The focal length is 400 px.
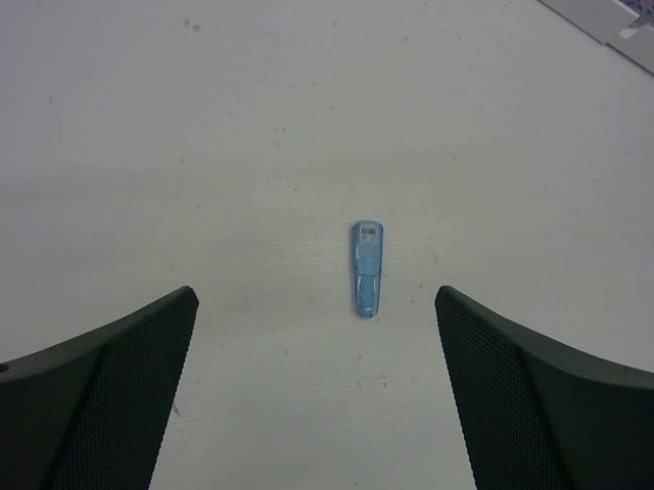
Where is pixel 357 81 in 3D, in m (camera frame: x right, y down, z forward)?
(0.023, -0.164, 0.390)

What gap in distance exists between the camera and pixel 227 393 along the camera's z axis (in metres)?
0.32

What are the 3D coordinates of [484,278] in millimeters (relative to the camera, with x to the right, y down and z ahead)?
(143, 28, 375)

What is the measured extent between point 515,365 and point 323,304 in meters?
0.26

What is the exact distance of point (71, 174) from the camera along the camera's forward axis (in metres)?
0.33

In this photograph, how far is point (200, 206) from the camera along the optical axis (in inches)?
13.62

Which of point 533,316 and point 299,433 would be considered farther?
point 533,316

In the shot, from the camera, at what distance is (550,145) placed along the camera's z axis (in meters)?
0.41

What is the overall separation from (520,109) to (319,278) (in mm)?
277

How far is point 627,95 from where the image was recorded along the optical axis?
0.44 m

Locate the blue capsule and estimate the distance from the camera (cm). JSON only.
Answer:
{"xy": [368, 268], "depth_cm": 34.5}

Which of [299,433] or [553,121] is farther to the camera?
[553,121]

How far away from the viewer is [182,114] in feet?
1.17

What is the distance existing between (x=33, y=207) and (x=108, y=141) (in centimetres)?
8.1

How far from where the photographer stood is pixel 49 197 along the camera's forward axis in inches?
12.91

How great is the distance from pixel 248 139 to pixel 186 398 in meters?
0.23

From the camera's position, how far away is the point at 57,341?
0.31 metres

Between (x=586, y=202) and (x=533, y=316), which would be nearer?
(x=533, y=316)
